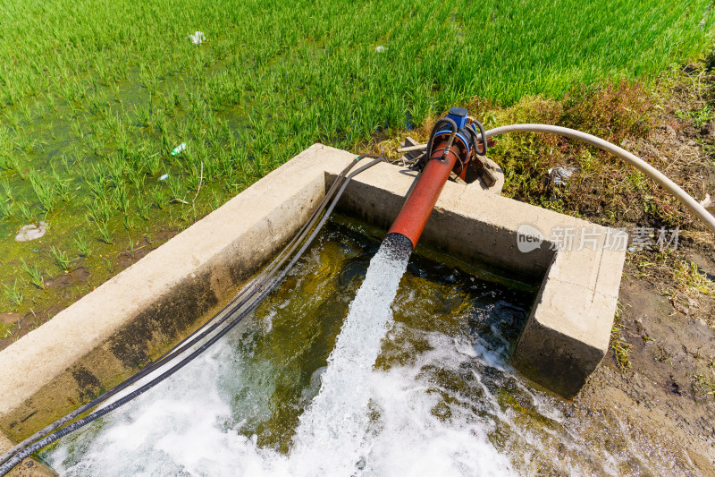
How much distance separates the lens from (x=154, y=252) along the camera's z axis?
2109 millimetres

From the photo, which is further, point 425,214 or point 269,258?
point 269,258

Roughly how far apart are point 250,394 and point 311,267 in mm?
937

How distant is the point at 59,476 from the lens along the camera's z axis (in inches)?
66.6

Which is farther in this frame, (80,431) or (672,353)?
(672,353)

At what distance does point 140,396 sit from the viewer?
2.02m

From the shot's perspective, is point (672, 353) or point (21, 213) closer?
point (672, 353)

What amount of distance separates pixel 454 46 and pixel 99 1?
6.56m

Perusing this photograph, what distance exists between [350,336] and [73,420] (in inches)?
53.7

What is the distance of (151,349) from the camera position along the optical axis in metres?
1.97

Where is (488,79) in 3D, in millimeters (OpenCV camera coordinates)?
(1424, -1730, 4082)

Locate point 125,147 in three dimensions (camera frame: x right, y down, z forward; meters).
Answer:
(-2.00, -0.79, 3.24)

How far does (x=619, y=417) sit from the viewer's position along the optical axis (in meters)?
1.95

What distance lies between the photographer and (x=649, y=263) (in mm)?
2721

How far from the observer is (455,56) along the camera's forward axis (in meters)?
4.62

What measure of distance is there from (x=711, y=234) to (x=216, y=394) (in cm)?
367

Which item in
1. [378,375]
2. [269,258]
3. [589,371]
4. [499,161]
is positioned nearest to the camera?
[589,371]

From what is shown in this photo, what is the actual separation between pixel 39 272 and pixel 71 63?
3.94 m

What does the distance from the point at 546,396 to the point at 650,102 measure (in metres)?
3.59

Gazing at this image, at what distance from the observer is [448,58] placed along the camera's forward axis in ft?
15.1

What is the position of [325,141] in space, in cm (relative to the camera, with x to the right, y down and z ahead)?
(-31, -95, 371)

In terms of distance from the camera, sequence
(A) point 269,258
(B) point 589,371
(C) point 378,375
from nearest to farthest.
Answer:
(B) point 589,371 → (C) point 378,375 → (A) point 269,258

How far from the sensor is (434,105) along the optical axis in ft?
13.3
